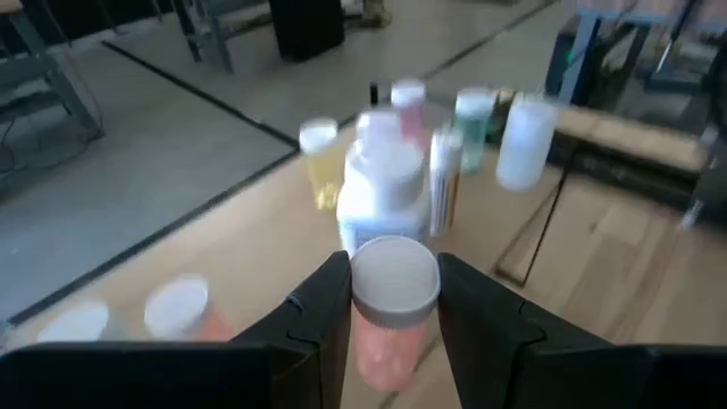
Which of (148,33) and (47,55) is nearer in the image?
(47,55)

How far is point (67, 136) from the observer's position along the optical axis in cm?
245.2

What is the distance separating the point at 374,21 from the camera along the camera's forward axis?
3546 mm

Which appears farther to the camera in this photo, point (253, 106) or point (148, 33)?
point (148, 33)

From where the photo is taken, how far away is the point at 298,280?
0.230 meters

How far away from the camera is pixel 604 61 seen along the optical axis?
6.425 ft

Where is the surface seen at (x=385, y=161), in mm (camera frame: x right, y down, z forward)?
(10, -23, 183)

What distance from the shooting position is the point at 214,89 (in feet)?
9.320

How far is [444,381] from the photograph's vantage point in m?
0.322

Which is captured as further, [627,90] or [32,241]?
[627,90]

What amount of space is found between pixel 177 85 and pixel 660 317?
3359 mm

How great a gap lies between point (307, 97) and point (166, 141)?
97.1 cm

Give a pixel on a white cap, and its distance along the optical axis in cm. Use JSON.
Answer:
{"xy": [394, 278], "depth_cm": 10.0}

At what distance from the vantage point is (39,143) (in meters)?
2.417

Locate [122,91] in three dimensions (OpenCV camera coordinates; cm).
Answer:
(-197.7, -94.3, 295.2)

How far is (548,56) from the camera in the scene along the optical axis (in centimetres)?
286.2

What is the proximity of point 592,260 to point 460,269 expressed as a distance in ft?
1.282

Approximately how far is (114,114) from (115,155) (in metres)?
0.612
